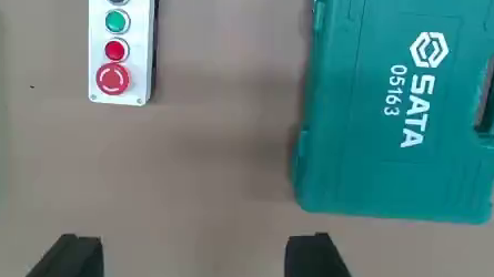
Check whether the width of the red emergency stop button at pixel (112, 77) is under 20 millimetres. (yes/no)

No

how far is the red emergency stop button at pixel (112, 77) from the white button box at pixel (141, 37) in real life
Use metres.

0.058 metres

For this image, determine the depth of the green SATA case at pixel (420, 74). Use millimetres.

505 millimetres

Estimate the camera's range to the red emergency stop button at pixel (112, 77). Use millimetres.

508 millimetres

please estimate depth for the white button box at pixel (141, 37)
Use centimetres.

50.6 centimetres

